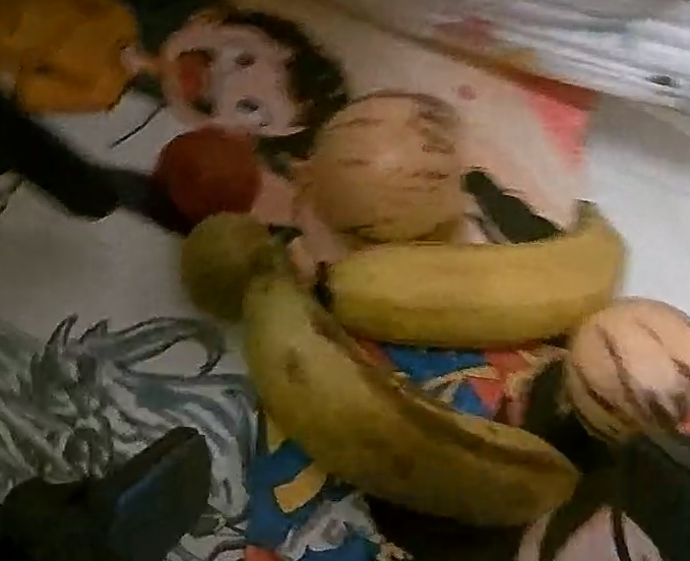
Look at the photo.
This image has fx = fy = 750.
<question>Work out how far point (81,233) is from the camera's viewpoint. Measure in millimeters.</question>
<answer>I'd say 205 millimeters.</answer>
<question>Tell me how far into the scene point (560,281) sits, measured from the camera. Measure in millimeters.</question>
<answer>I'd estimate 233 millimeters.</answer>
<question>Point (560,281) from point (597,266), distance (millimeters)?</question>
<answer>That's roughly 21 millimeters.</answer>
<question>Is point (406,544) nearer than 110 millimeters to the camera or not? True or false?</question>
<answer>false</answer>
